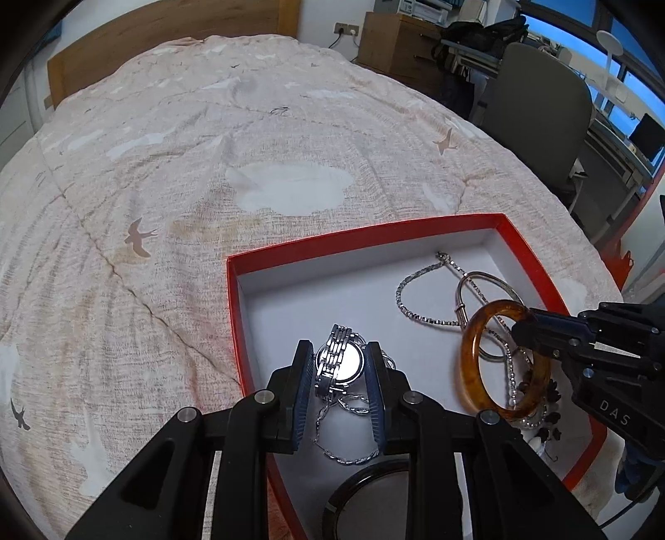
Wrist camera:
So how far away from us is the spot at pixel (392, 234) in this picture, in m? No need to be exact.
around 0.15 m

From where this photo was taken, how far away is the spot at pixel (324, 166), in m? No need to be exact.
around 0.23 m

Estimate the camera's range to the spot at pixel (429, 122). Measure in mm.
around 327 mm

